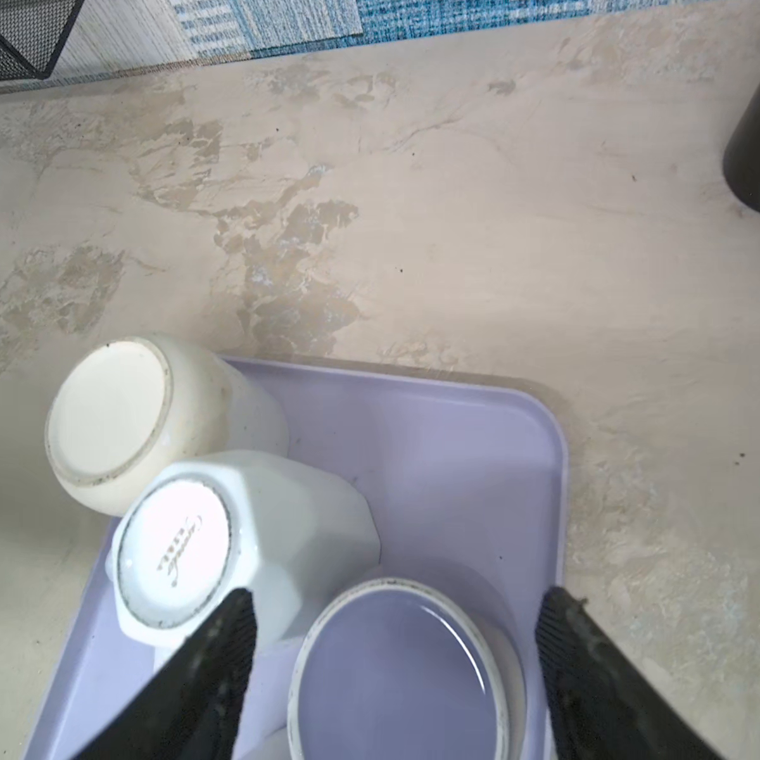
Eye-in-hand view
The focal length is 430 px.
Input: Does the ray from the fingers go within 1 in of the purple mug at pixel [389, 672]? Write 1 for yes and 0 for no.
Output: 0
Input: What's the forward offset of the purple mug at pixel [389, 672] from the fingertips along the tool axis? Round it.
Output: 1 in
